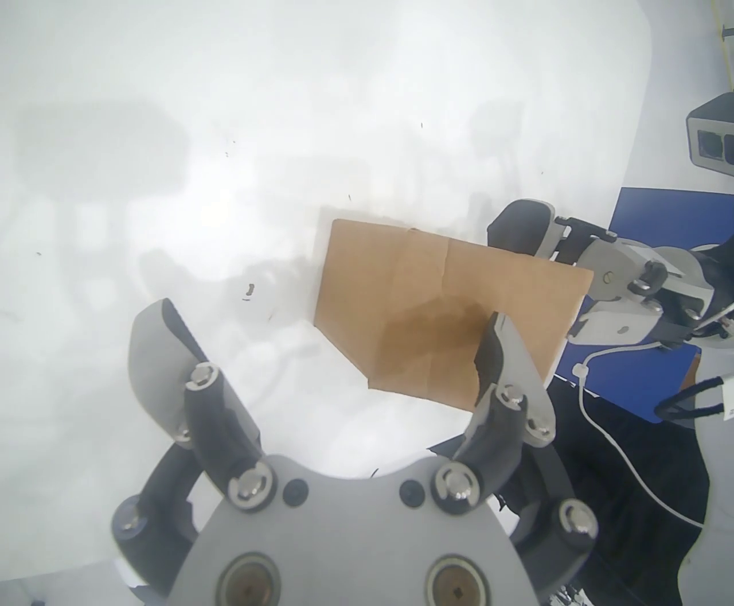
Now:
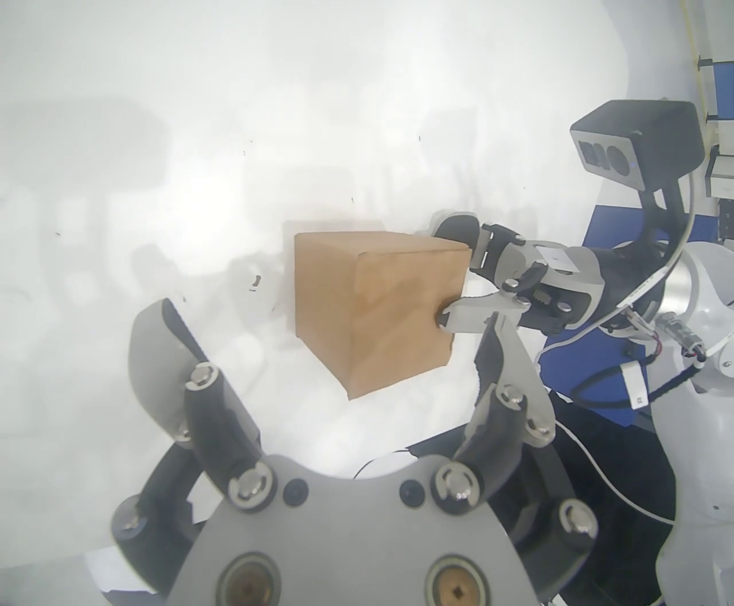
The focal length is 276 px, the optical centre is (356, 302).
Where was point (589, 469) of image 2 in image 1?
[619, 469]
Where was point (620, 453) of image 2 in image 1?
[652, 452]
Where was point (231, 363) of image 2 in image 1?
[247, 368]
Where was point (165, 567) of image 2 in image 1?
on the gripper
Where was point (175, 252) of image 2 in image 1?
[184, 255]
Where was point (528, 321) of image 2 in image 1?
moved
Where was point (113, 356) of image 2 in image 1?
[126, 363]
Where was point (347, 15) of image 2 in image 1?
out of view
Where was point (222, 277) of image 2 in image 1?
[234, 280]
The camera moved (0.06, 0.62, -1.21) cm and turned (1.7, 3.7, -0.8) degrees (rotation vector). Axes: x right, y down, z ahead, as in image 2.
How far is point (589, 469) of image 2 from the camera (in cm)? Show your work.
In image 1: (619, 469)
Lens distortion: too large to triangulate
Depth ~ 57.1 cm
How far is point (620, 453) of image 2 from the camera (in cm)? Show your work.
In image 1: (652, 452)
Lens distortion: too large to triangulate
Depth ~ 57.4 cm
